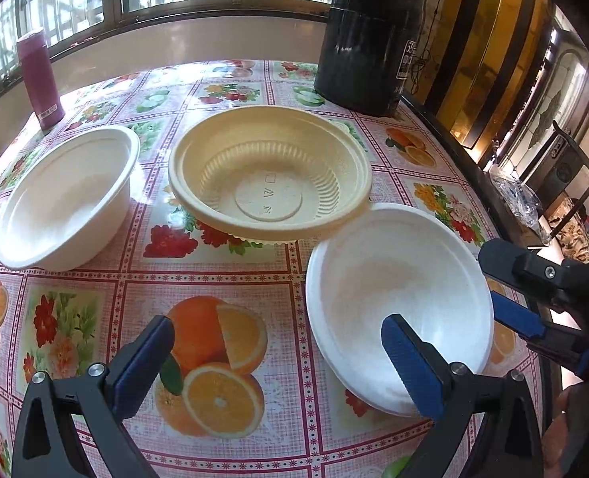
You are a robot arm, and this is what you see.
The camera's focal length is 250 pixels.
The table @ 218,271 appears at a camera distance of 0.159 meters.
In camera coordinates, the spot at 378,160 has a depth of 0.263 meters.
The spot at 118,85 lies at roughly 0.333 meters from the camera.
Between the spot at 100,296 and the spot at 357,441, the greater distance from the camera belongs to the spot at 100,296.
The photo places the spot at 111,222 at a depth of 0.136 meters.
The depth at the spot at 296,387 is 0.125 meters.
Measured in 3D, the distance from the table @ 218,271 to the spot at 111,222 is 0.085 meters.
